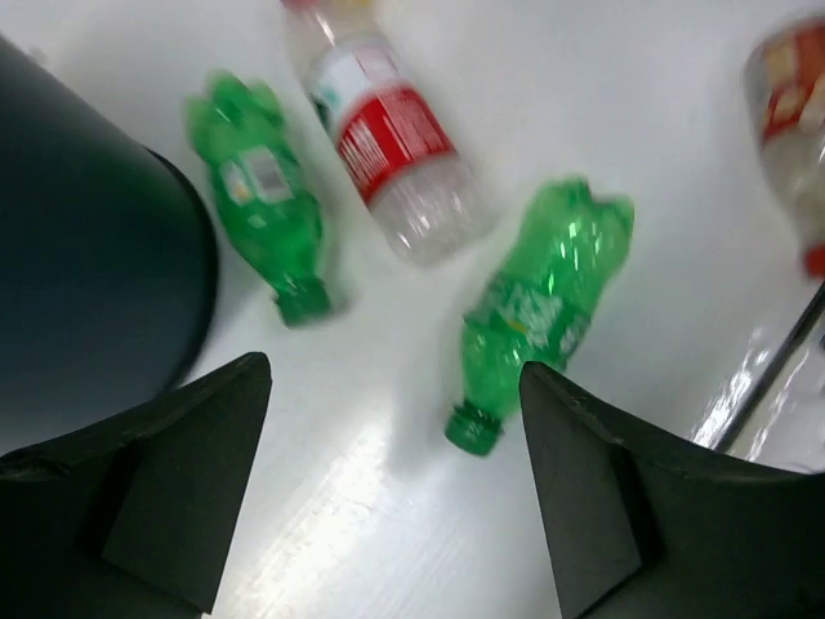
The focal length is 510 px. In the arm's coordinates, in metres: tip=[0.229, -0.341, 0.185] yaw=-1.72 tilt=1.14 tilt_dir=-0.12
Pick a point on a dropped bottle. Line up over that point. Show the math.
Dropped bottle: at (410, 177)
Where the gripper would land: (424, 410)
Offset right in the image ~ -0.003 m
Offset up in the image ~ 0.121 m
Image right, in the arm's axes = (cos(yaw), sin(yaw)) = (cos(-1.72), sin(-1.72)) = (-0.149, -0.989)
Image up, in the arm's axes = (-sin(yaw), cos(yaw)) = (0.989, -0.149)
Move = offset right * image right + offset up * image up = -0.003 * (-0.149, -0.989) + 0.121 * (0.989, -0.149) = (0.120, -0.015) m
Target = tip + move = (0.229, -0.341) + (0.120, -0.015) = (0.349, -0.356) m
Length of the move = sqrt(0.120**2 + (-0.015)**2) = 0.121 m
Lined up before the move (within 0.02 m)? 0.121 >= 0.02, so no
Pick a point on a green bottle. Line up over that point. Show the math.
Green bottle: at (534, 312)
Where the gripper would land: (424, 410)
Offset right in the image ~ 0.060 m
Offset up in the image ~ 0.045 m
Image right, in the arm's axes = (cos(yaw), sin(yaw)) = (cos(-1.72), sin(-1.72)) = (-0.149, -0.989)
Image up, in the arm's axes = (-sin(yaw), cos(yaw)) = (0.989, -0.149)
Move = offset right * image right + offset up * image up = 0.060 * (-0.149, -0.989) + 0.045 * (0.989, -0.149) = (0.036, -0.066) m
Target = tip + move = (0.229, -0.341) + (0.036, -0.066) = (0.265, -0.407) m
Length of the move = sqrt(0.036**2 + (-0.066)**2) = 0.075 m
Lined up before the move (within 0.02 m)? 0.075 >= 0.02, so no
